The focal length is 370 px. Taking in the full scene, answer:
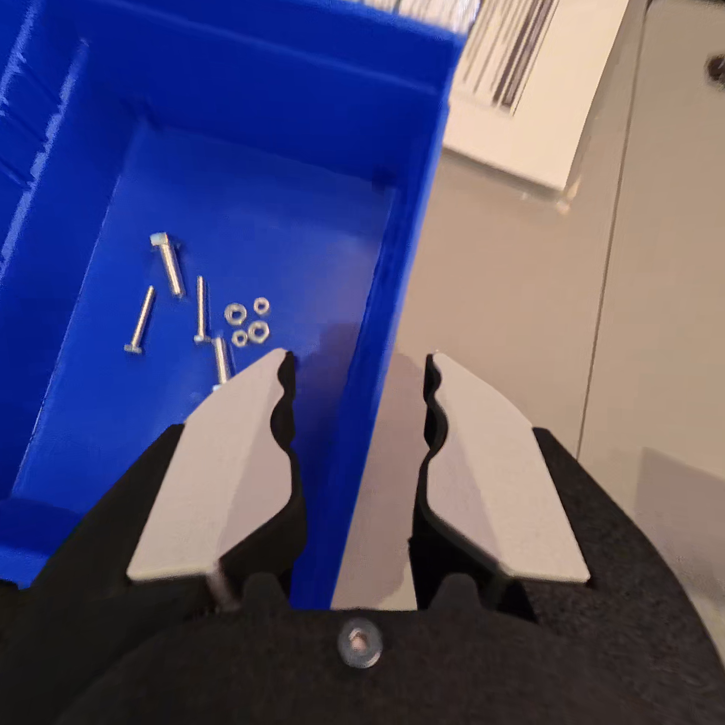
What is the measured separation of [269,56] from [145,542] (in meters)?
0.231

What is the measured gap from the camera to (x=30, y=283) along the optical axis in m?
0.211

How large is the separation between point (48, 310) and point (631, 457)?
0.409 m

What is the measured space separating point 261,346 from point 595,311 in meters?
0.234

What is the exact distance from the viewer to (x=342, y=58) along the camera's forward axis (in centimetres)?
19.4

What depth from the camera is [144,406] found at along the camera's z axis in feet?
0.771

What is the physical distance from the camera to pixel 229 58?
207mm

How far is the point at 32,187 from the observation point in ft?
0.666

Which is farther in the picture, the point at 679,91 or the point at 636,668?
the point at 679,91

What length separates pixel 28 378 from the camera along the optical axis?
0.220 meters

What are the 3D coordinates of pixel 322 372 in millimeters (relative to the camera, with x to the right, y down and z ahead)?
(-26, 8, 244)

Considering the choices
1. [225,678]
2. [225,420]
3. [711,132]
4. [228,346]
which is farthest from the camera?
[711,132]

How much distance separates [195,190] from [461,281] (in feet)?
0.628

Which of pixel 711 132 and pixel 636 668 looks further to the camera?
pixel 711 132

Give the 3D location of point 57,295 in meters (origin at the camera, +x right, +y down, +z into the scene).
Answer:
(-0.185, -0.039, 0.228)

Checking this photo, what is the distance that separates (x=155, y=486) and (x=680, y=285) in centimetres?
38.4

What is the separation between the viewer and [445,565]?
2.73 inches

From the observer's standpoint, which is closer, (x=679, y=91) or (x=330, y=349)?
(x=330, y=349)

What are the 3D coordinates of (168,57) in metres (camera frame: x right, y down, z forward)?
(-0.106, -0.165, 0.214)

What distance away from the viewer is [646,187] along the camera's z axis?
0.315m

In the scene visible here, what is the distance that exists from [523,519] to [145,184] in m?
0.298

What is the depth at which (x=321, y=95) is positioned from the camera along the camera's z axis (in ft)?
0.704

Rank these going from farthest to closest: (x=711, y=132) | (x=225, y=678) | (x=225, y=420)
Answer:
(x=711, y=132)
(x=225, y=420)
(x=225, y=678)
